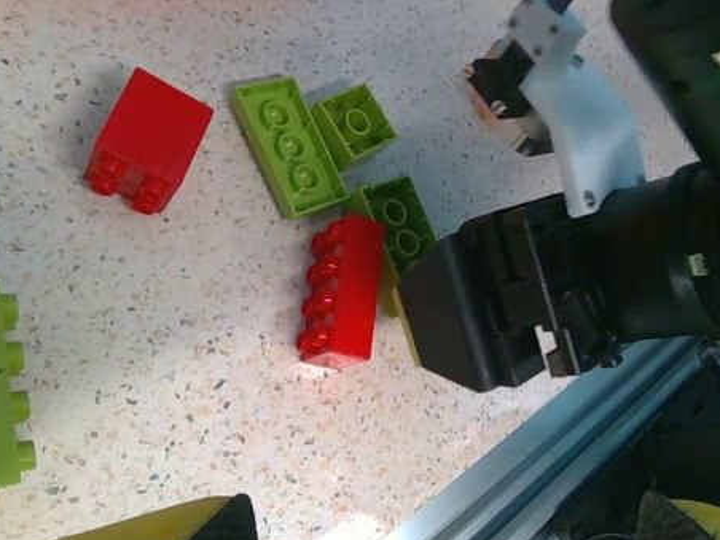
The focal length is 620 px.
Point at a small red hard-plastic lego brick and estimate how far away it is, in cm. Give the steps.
Position in the image: (147, 144)
Edge pixels: (121, 195), (174, 90)
Apparent size = sqrt((174 - 121)^2 + (195 - 90)^2) = 118 px
Actual size ≈ 4.6 cm
Depth = focal length * actual size / apparent size = 620 * 4.6 / 118 = 24.2 cm
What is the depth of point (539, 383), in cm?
36.4
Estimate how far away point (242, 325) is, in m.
0.268
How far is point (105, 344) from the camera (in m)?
0.235
